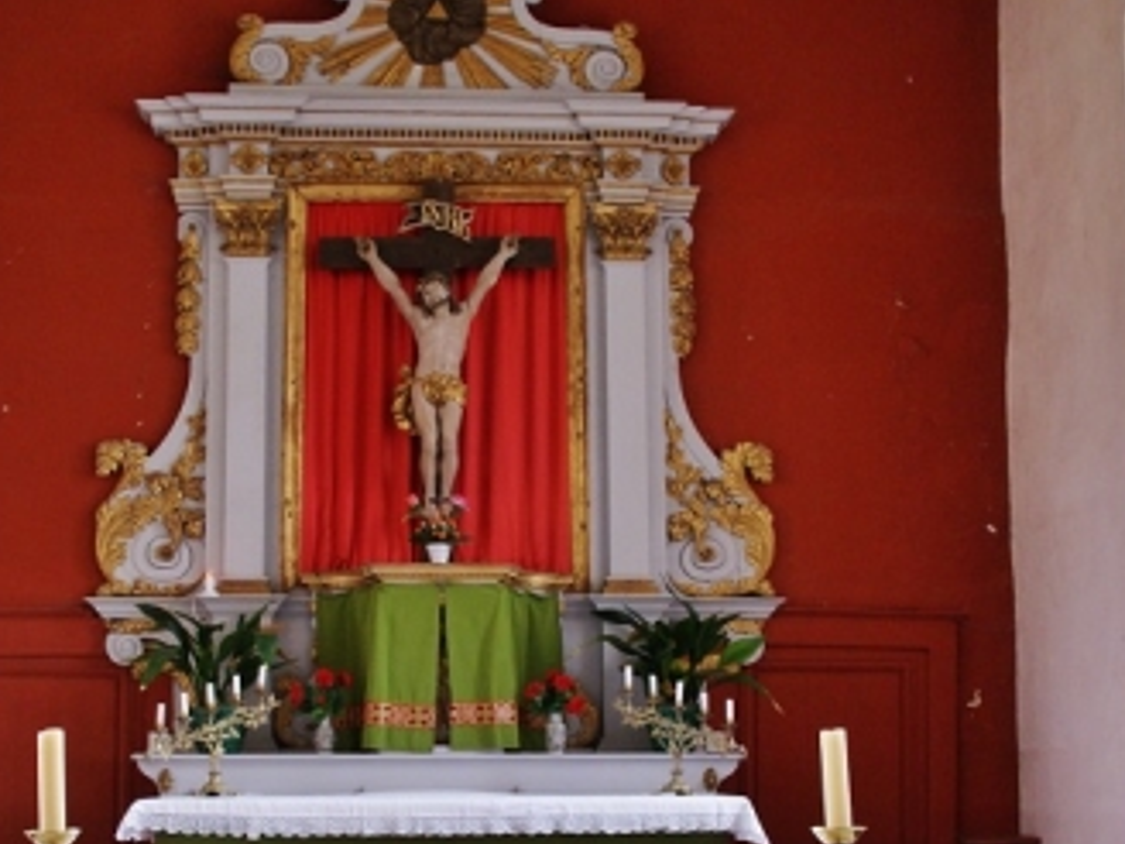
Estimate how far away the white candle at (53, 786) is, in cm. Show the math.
Edges: (50, 727), (52, 832)
Actual size ≈ 27.1 cm
Size in the image = √((52 − 50)² + (832 − 727)²) = 105 px
Focal length ≈ 2050 px
Depth = focal length × actual size ÷ size in the image = 2050 × 27.1 ÷ 105 = 529.1 cm
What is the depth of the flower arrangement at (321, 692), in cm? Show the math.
Edges: (277, 694), (355, 694)
Actual size ≈ 32.1 cm
Size in the image = 355 − 277 = 78 px
Depth = focal length × actual size ÷ size in the image = 2050 × 32.1 ÷ 78 = 843.7 cm
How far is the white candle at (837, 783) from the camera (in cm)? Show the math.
Edges: (832, 727), (838, 829)
Actual size ≈ 26.3 cm
Size in the image = √((838 − 832)² + (829 − 727)²) = 102 px
Depth = focal length × actual size ÷ size in the image = 2050 × 26.3 ÷ 102 = 528.6 cm
